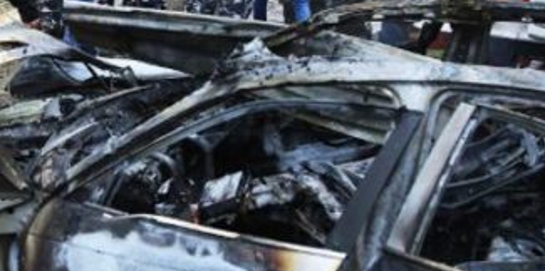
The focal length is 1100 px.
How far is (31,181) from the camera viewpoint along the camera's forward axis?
3.56 m

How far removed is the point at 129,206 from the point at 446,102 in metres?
1.19

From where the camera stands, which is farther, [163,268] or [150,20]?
[150,20]

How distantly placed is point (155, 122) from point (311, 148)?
1.06 metres

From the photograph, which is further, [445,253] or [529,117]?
[445,253]

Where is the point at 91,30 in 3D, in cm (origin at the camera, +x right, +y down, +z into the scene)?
(-85, -49, 509)

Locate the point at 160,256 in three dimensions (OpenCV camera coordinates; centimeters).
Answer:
(-33, 36, 324)

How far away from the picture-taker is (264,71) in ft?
11.2

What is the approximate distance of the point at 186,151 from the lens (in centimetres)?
419

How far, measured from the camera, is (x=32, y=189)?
11.6ft

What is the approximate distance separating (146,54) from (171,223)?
1915 millimetres

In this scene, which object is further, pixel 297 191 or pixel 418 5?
pixel 418 5

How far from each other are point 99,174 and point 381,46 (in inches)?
43.2

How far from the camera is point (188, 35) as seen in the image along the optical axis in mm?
4879

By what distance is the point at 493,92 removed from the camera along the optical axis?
10.4 feet

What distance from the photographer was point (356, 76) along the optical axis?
10.8ft

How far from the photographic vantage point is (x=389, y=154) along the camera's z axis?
317 centimetres

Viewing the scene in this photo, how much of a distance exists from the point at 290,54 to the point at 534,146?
0.97 meters

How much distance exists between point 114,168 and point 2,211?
0.44 m

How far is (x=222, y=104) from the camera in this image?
3390mm

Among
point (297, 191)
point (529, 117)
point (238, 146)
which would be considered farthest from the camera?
point (238, 146)

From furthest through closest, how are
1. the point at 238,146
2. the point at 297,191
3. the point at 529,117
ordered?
the point at 238,146, the point at 297,191, the point at 529,117

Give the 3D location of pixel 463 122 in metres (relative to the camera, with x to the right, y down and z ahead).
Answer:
(0.54, -0.04, 3.15)
